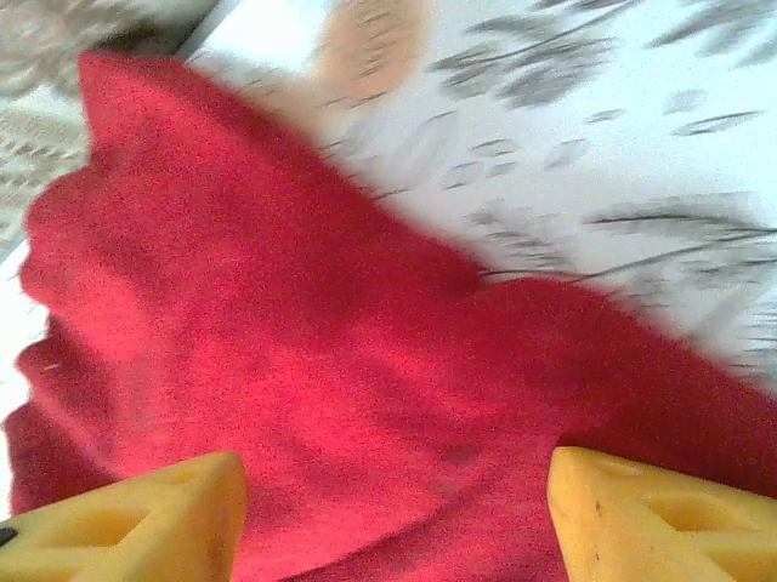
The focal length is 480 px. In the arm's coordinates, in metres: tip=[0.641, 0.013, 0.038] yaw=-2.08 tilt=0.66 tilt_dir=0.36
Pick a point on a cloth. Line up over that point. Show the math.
Cloth: pixel (244, 308)
Spot straight below the gripper: (411, 461)
Error right in the image ~ -0.043 m
Error up in the image ~ 0.031 m
Image right, in the arm's axes = (cos(yaw), sin(yaw)) = (cos(-2.08), sin(-2.08)) = (-0.487, -0.873)
Image up, in the arm's axes = (-sin(yaw), cos(yaw)) = (0.873, -0.487)
Move = error right * image right + error up * image up = -0.043 * (-0.487, -0.873) + 0.031 * (0.873, -0.487) = (0.048, 0.022) m
Target = tip + move = (0.641, 0.013) + (0.048, 0.022) = (0.689, 0.035) m
Length of the move = sqrt(0.048**2 + 0.022**2) = 0.053 m
Lined up already (within 0.02 m)? 0.053 >= 0.02, so no
